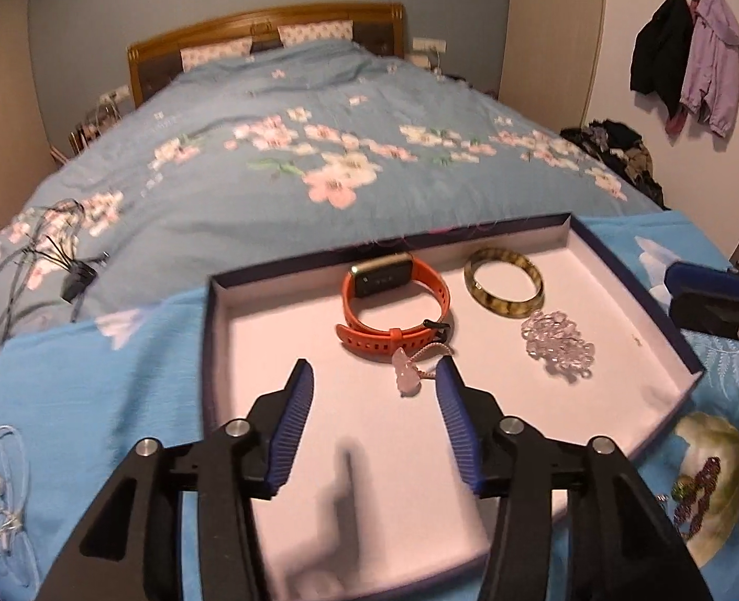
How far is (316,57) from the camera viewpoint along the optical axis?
1301 millimetres

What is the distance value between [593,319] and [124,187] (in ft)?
2.807

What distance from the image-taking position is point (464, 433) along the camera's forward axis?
0.082m

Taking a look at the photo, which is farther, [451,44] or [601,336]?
[451,44]

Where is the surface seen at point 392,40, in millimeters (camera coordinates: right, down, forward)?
(142, -1654, 1560)

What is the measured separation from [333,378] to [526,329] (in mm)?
124

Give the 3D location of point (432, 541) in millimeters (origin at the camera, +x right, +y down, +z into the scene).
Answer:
(28, 111, 116)

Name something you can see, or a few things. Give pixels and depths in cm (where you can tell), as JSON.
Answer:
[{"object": "shallow box", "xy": [632, 280], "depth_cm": 19.4}, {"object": "blue flowered cloth", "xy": [82, 395]}, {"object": "orange watch", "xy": [394, 306], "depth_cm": 20.9}, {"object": "dark beaded bracelet", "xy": [697, 490]}]

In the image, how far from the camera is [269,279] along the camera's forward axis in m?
0.198

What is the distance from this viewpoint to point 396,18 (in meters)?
1.463

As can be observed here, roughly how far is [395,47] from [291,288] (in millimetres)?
2144

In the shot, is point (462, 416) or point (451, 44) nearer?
point (462, 416)

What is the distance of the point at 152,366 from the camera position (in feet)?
0.549

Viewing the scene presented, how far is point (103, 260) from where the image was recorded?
1.248 ft

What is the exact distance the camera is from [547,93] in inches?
62.52

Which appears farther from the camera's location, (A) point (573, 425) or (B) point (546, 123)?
(B) point (546, 123)

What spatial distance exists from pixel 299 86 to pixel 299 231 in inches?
39.74

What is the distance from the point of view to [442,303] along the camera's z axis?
0.651ft
